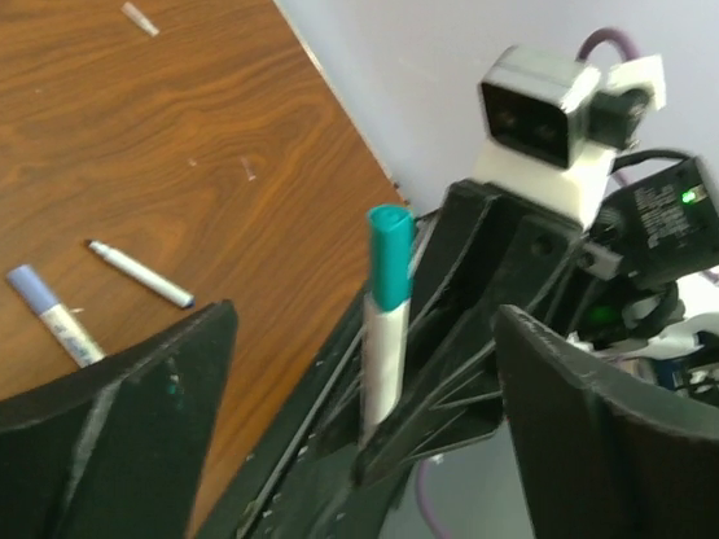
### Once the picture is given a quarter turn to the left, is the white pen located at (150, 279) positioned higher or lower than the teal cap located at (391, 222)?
lower

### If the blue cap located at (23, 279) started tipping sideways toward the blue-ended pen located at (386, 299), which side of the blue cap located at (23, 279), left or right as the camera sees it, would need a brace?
right

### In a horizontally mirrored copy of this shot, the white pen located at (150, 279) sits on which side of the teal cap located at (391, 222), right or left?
right

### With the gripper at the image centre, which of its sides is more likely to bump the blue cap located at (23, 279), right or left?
left

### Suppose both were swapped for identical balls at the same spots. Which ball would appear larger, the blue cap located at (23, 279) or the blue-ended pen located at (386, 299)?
the blue-ended pen

